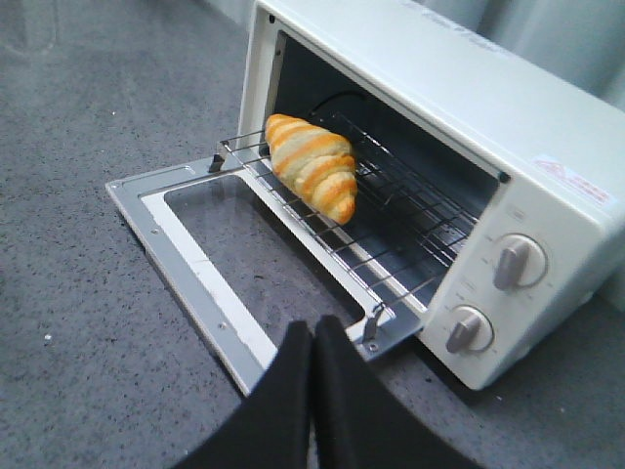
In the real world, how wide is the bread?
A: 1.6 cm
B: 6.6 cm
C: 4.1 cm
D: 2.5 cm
B
